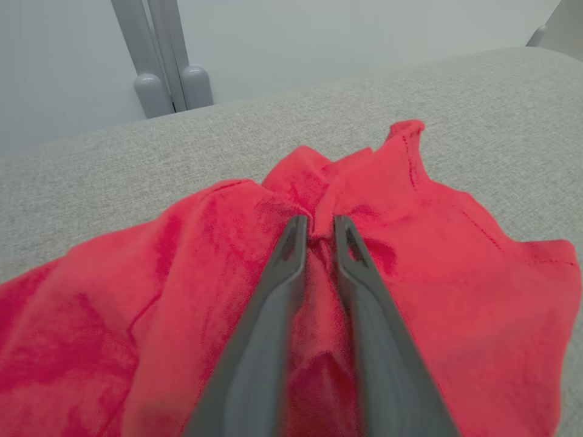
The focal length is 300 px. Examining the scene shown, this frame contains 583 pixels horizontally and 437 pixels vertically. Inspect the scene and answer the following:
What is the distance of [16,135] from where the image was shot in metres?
0.436

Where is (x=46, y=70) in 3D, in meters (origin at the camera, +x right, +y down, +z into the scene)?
(-0.325, -0.196, 0.389)

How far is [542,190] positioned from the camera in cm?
18.9

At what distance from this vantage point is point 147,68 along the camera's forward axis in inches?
17.39

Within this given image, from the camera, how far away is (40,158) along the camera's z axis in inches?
7.35

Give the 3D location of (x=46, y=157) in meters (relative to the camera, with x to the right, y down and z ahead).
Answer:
(-0.153, -0.038, 0.187)

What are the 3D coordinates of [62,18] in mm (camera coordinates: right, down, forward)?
(-279, -243, 352)

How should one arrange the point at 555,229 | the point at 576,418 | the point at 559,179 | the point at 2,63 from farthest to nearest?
the point at 2,63 → the point at 559,179 → the point at 555,229 → the point at 576,418

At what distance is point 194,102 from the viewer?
20.07 inches

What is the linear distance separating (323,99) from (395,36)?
46.5cm

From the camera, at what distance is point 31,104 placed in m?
0.413

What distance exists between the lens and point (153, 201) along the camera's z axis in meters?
0.166

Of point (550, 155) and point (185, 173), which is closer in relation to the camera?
point (185, 173)

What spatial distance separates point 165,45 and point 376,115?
0.359m

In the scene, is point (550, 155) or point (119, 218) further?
point (550, 155)

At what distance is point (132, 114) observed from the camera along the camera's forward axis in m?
0.487

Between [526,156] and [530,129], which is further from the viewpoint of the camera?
[530,129]

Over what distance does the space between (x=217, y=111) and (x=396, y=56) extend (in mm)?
555

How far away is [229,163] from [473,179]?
6.38 inches

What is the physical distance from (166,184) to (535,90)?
0.362m

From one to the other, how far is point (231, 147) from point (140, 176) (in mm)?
58

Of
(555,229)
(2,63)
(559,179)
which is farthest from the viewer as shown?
(2,63)

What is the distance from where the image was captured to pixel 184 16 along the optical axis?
1.334ft
